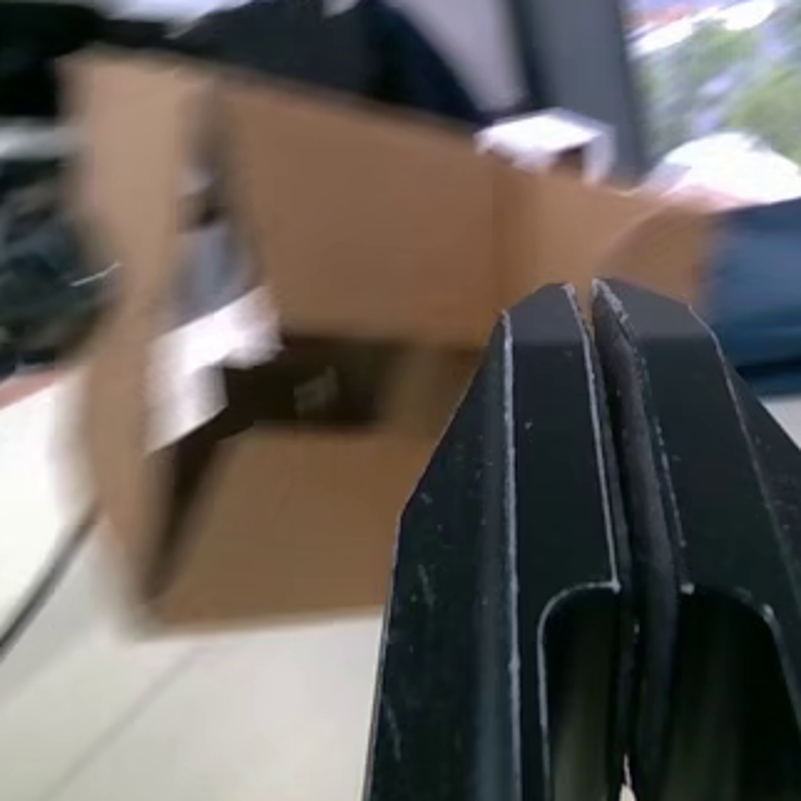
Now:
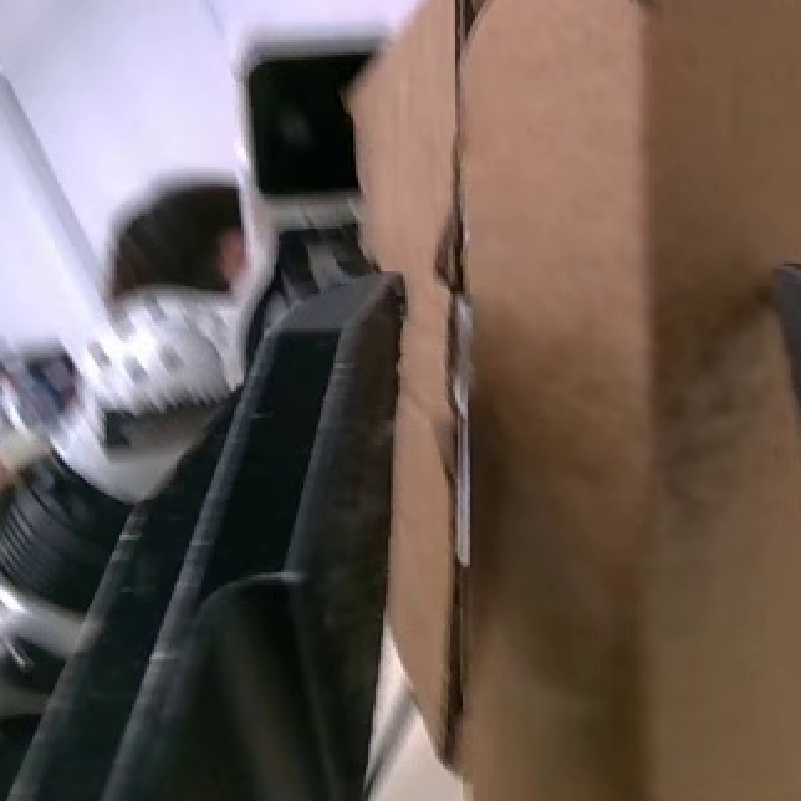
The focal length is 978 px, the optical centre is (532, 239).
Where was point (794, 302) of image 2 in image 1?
on the gripper
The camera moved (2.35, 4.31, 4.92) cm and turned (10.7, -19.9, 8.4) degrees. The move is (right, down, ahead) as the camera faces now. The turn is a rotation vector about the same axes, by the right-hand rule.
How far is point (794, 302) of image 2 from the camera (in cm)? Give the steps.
In image 1: it moves with the camera, so can't triangulate
Estimated depth ≈ 9.2 cm
